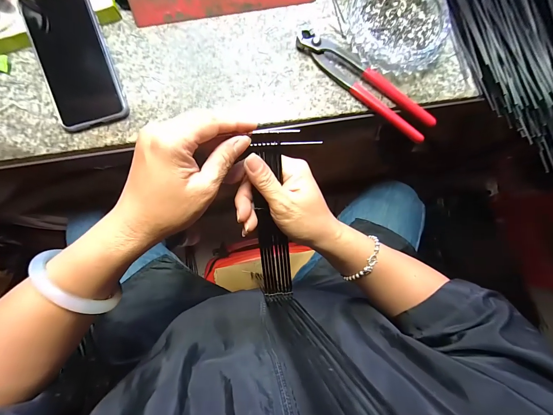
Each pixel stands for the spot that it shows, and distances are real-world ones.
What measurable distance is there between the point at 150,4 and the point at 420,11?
339mm

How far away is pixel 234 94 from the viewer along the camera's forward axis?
329 millimetres

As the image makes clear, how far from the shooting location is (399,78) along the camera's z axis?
0.341 m

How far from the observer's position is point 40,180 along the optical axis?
0.630 m

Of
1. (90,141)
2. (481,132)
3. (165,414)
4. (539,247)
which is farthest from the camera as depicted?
(539,247)

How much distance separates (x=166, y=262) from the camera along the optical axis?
18.23 inches

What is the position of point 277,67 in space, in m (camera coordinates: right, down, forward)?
(0.001, -0.177, 0.336)

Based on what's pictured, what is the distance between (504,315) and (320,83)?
31.3 centimetres

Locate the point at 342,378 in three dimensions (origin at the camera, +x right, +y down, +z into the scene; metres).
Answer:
(0.052, 0.133, 0.206)

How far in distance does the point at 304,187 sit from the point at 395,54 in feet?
0.712

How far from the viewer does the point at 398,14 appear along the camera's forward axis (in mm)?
343

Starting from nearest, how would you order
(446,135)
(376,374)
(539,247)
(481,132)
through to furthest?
(376,374), (481,132), (446,135), (539,247)

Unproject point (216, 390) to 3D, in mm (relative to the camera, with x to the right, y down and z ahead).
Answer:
(-47, 143, 206)

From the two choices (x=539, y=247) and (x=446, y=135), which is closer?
(x=446, y=135)

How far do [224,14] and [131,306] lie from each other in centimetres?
44.1

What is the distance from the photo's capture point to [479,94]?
0.345m

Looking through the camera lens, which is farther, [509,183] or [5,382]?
[509,183]

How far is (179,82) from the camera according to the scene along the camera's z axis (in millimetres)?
327

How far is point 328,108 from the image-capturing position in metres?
0.330

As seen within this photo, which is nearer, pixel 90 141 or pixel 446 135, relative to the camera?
pixel 90 141

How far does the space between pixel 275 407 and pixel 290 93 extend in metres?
0.318

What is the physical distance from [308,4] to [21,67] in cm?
36.8

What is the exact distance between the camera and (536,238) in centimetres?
106.0
